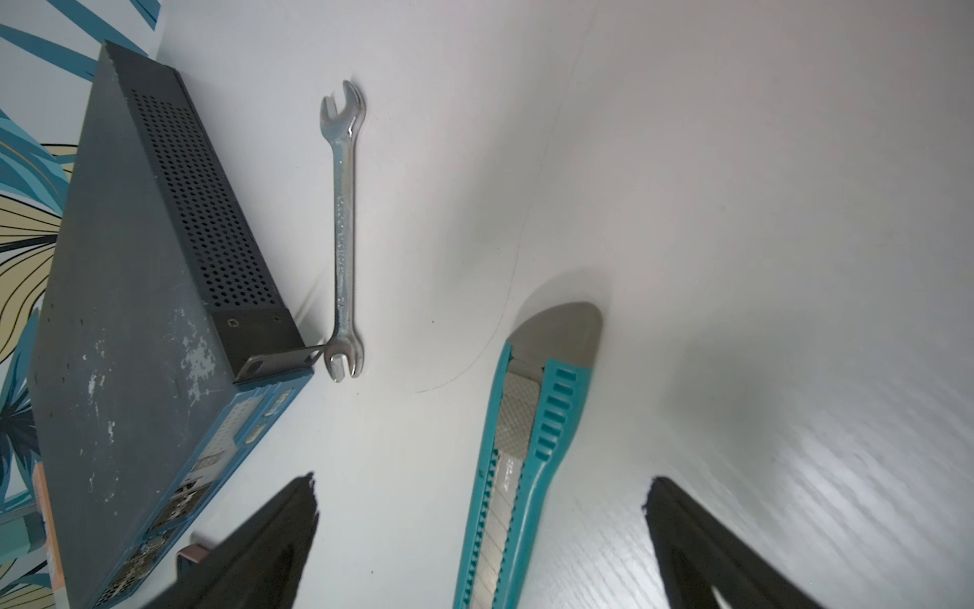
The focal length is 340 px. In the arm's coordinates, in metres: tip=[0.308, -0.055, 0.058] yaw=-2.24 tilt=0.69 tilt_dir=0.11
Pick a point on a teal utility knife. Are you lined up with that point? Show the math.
Teal utility knife: pixel (543, 375)
Spot straight below the gripper: (531, 447)
Error right in the picture ≈ 0.005 m
Error up in the picture ≈ 0.026 m
Picture right, in the arm's axes = (cos(yaw), sin(yaw)) = (cos(-2.24), sin(-2.24)) = (-0.620, -0.784)
Picture up, in the arm's axes = (-sin(yaw), cos(yaw)) = (0.784, -0.620)
Move = error right · picture right + error up · picture up = 0.005 · (-0.620, -0.784) + 0.026 · (0.784, -0.620) = (0.017, -0.020) m
New position = tip + move = (0.308, -0.055) + (0.017, -0.020) = (0.325, -0.075) m
Length of the move = √(0.017² + (-0.020)²) = 0.026 m
Lined up (within 0.02 m)? 0.026 ≥ 0.02, so no
